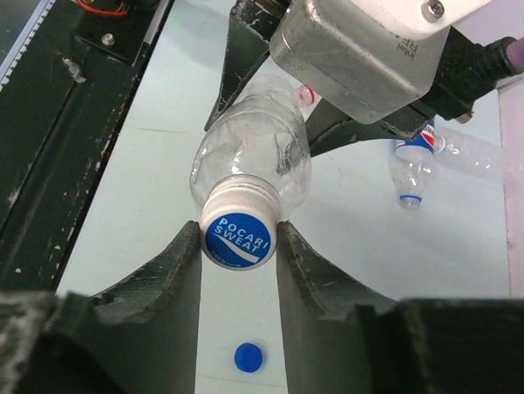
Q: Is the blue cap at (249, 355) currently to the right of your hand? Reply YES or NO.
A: YES
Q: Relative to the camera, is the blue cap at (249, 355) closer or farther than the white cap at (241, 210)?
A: farther
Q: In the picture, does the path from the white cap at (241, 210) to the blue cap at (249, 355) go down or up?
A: down
